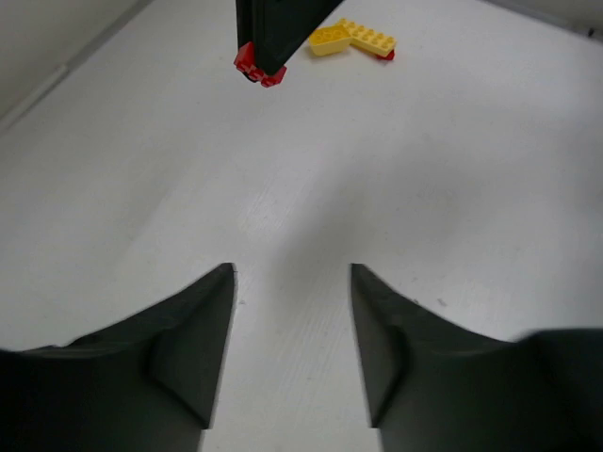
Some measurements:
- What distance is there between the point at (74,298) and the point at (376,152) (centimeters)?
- 36.0 centimeters
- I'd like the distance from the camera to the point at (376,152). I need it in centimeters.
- 45.3 centimeters
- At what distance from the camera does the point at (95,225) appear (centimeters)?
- 37.4 centimeters
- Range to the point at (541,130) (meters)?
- 0.500 meters
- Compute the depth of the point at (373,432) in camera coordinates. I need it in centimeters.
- 31.6 centimeters
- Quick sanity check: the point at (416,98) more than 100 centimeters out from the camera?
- no
